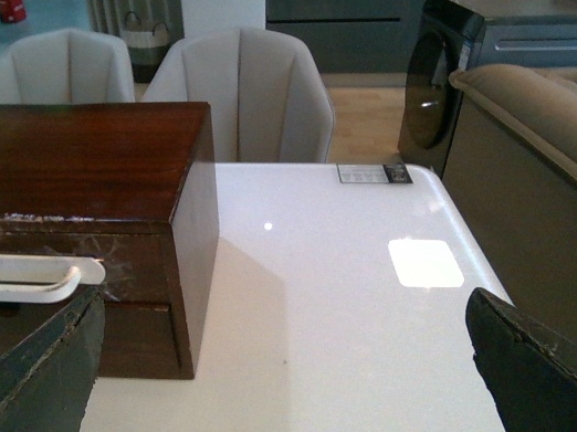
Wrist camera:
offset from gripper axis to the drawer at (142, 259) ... left by 0.096m and down by 0.155m
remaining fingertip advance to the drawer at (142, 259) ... 0.220m
